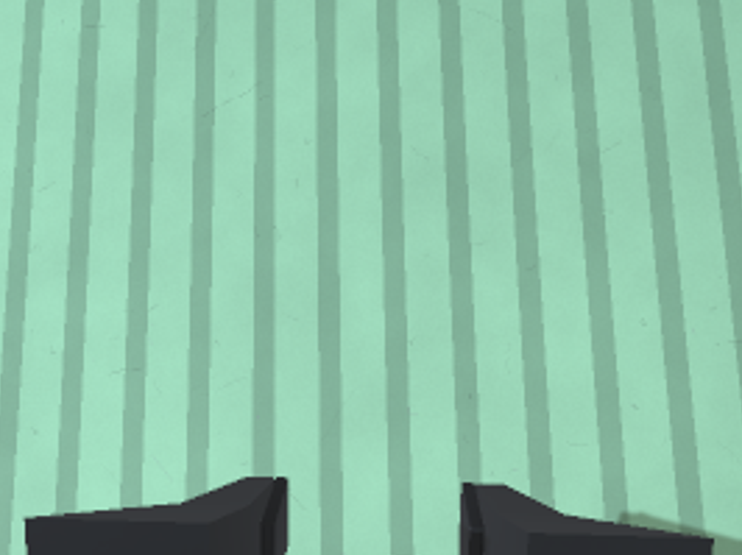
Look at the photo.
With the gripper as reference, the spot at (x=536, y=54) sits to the right.
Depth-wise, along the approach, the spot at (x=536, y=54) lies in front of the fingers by 13.9 cm.
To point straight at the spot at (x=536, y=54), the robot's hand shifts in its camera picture up.
